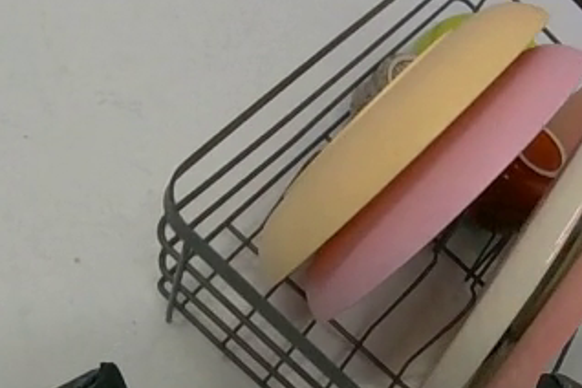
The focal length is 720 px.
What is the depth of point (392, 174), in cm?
29.0
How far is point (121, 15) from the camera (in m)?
0.470
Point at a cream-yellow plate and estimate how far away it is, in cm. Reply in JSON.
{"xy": [377, 145], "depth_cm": 29.1}
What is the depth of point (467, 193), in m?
0.296
